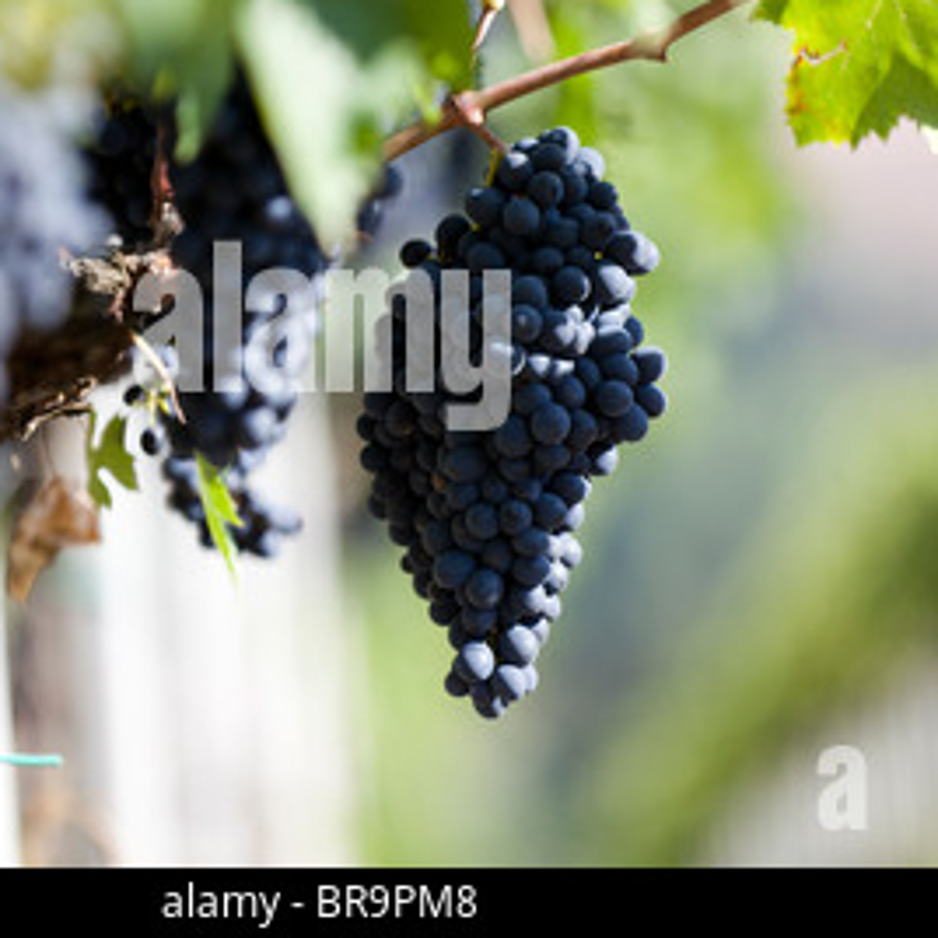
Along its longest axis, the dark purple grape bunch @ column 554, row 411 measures 17.4 cm.
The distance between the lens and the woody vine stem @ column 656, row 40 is 79.0 cm.
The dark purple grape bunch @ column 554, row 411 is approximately 8.6 cm in width.
